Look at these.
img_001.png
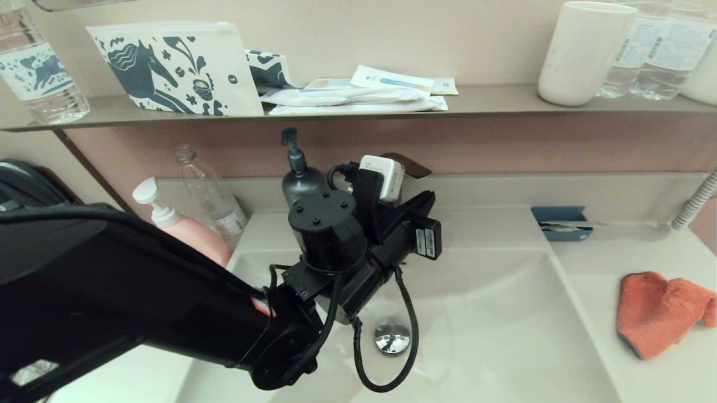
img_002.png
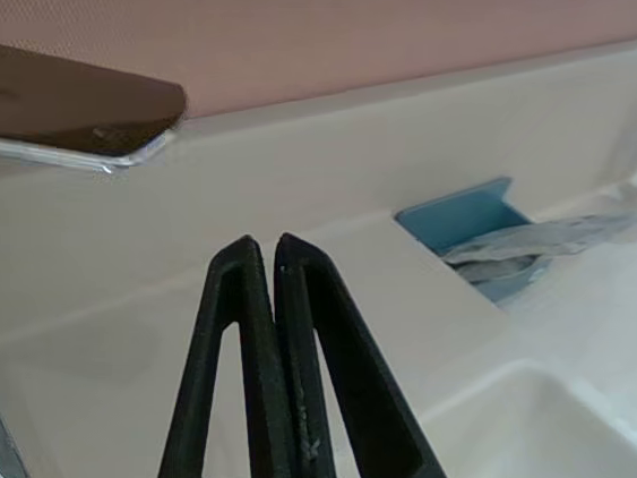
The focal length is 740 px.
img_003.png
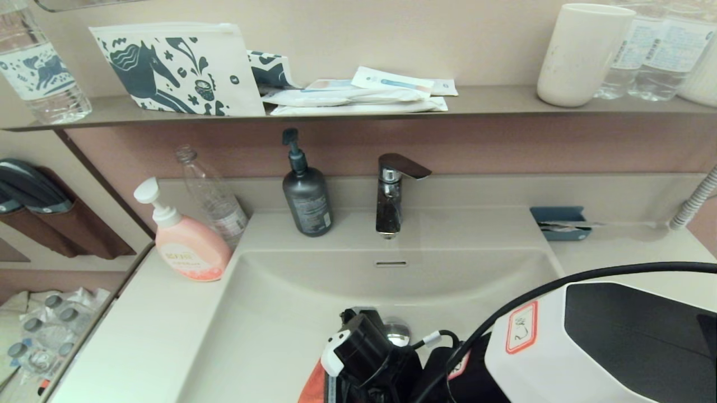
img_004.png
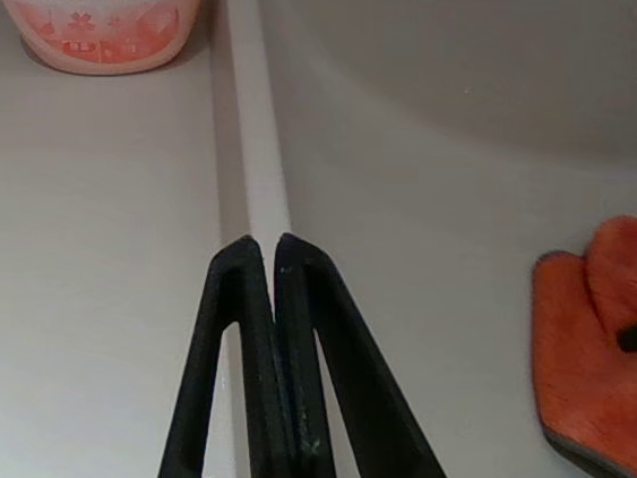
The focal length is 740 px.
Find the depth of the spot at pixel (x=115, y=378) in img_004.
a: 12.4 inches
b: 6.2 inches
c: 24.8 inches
a
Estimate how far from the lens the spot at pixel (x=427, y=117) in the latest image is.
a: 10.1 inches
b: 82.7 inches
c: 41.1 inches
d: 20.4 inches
d
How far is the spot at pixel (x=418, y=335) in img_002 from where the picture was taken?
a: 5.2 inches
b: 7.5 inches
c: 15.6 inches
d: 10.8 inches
c
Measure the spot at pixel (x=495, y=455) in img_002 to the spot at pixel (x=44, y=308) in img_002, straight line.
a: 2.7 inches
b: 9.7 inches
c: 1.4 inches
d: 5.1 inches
b
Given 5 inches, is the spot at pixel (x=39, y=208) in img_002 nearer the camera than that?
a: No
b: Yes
a
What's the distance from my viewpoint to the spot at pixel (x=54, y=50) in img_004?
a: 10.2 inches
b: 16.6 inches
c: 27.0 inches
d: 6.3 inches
b
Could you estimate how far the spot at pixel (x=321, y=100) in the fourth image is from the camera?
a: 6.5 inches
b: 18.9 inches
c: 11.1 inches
b
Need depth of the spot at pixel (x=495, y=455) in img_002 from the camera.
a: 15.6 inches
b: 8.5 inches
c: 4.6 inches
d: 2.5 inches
a
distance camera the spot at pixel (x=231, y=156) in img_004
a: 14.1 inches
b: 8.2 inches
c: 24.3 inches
a
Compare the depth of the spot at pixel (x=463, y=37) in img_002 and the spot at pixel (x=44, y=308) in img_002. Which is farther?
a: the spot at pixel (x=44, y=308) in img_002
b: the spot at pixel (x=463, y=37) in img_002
b
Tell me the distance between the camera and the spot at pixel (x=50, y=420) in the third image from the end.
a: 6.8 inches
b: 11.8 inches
b
